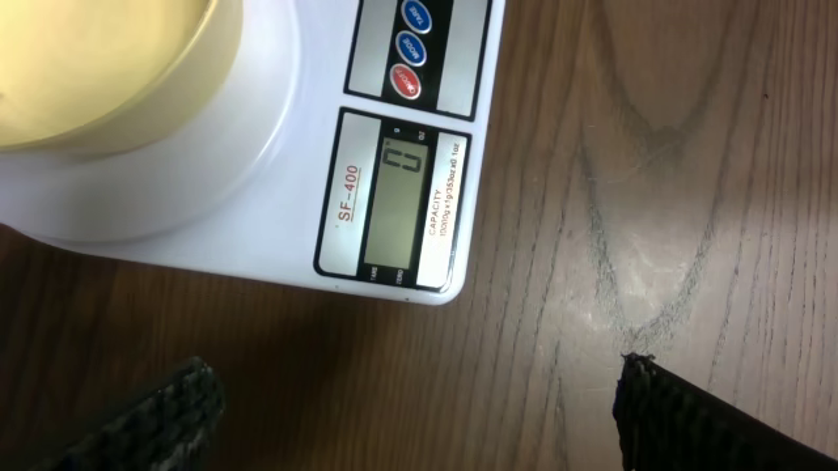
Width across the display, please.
1.9 centimeters
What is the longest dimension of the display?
5.1 centimeters
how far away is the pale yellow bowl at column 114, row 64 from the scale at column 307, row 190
8.0 centimeters
